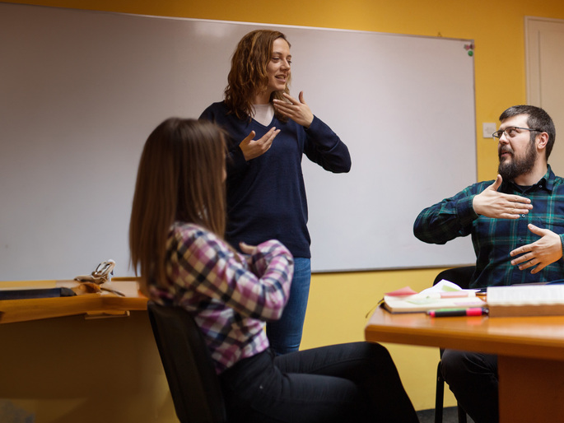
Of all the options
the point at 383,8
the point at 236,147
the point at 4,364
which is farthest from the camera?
the point at 383,8

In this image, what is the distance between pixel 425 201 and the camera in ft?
11.9

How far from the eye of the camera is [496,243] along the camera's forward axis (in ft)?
7.70

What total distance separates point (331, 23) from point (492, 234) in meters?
1.56

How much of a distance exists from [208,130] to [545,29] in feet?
9.78

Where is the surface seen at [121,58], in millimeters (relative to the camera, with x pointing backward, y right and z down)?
(-3054, -716, -680)

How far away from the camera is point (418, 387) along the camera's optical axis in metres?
3.60

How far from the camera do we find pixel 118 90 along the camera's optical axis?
3.05 metres

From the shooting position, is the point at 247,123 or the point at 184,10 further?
the point at 184,10

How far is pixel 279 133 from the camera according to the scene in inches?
94.6

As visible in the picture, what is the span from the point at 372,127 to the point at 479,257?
4.06 ft

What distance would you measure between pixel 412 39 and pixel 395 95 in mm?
305

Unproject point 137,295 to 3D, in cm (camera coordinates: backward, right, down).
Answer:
(-230, -48, 28)

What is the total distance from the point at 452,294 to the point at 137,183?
81cm

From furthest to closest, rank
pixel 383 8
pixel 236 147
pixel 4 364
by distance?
pixel 383 8 → pixel 4 364 → pixel 236 147

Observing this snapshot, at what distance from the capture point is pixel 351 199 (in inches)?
135

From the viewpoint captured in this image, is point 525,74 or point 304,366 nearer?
point 304,366

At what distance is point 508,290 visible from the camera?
5.52 feet

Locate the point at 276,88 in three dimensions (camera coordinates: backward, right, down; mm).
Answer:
(-2431, -23, -428)

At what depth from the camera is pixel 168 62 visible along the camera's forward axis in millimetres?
3128

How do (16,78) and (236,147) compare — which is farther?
(16,78)

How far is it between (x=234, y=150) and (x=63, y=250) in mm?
1093

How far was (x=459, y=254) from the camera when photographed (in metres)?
3.71
